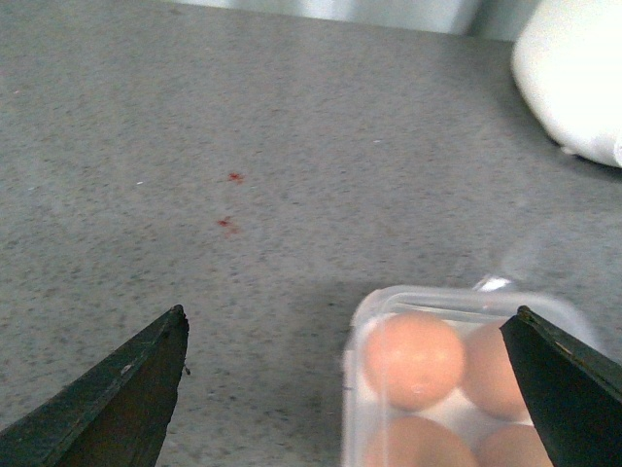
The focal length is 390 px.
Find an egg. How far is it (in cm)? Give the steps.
Position in the image: (413, 352)
Edges: (378, 324), (447, 393)
Size in the image = √((447 − 378)² + (393 − 324)²) = 98 px
Physical size ≈ 3.7 cm
Depth = focal length × physical size / size in the image = 390 × 3.7 / 98 = 14.7 cm
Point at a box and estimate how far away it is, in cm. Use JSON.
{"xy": [452, 415], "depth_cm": 15.5}
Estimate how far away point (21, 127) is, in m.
0.29
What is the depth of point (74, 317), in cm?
20.3
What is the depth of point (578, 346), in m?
0.08
